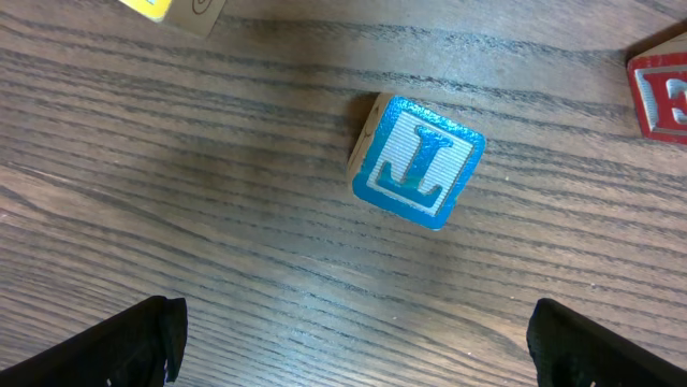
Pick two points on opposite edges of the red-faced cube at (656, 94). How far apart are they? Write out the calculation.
Physical span ≈ 3.0 cm
Edges: (656, 46), (656, 139)
Span in the image = 139 − 46 = 93 px
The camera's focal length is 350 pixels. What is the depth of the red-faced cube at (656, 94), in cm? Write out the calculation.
Distance from the camera = focal length × physical span / span in the image = 350 × 3.0 / 93 = 11.3 cm
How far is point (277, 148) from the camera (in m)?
0.124
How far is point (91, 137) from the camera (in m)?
0.122
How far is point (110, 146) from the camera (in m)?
0.123
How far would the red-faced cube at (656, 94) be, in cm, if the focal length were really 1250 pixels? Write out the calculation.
Distance from the camera = focal length × physical span / span in the image = 1250 × 3.0 / 93 = 40.3 cm
